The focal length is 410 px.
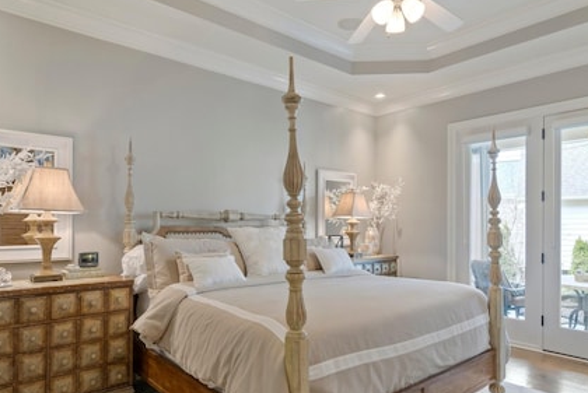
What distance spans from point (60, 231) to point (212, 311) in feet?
5.50

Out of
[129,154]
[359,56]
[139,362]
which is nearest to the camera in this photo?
[139,362]

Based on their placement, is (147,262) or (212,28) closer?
(147,262)

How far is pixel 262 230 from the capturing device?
12.3 feet

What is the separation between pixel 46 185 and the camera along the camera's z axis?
2.79 metres

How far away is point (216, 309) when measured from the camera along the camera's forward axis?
225cm

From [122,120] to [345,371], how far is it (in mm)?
2840

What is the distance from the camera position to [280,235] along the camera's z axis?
375cm

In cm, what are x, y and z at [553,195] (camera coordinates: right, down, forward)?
(263, 0, 405)

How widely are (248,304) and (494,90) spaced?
12.6 ft

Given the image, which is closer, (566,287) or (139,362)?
(139,362)

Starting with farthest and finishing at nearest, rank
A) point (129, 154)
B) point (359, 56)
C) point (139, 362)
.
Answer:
point (359, 56)
point (129, 154)
point (139, 362)

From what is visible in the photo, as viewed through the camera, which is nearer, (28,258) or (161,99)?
(28,258)

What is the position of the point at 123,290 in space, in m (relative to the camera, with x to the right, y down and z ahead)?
(-1.21, 0.68, 2.88)

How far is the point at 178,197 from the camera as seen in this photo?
3.86m

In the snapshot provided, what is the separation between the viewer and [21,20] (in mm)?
3174

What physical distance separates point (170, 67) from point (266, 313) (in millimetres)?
2767

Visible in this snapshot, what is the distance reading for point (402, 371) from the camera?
6.92 feet

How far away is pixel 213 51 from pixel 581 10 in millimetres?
3271

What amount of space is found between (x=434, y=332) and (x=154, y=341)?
1.80 metres

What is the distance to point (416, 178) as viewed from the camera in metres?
5.23

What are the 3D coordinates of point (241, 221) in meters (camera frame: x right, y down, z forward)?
(-0.55, 0.28, 4.25)

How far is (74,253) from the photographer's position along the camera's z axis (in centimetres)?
323
